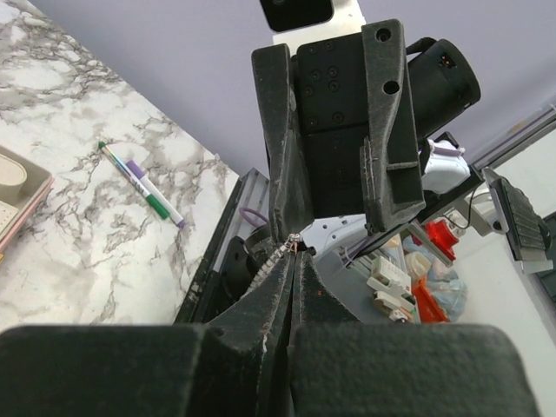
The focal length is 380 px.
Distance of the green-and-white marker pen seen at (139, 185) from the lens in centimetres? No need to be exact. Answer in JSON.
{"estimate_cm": 57}

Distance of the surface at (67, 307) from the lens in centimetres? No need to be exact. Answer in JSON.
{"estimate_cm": 41}

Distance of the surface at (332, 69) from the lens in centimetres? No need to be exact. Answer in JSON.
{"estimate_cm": 21}

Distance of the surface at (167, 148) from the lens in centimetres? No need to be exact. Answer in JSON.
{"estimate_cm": 67}

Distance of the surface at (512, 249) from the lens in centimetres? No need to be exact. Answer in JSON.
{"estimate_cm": 61}

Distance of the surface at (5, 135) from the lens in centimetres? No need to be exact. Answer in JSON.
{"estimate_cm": 48}

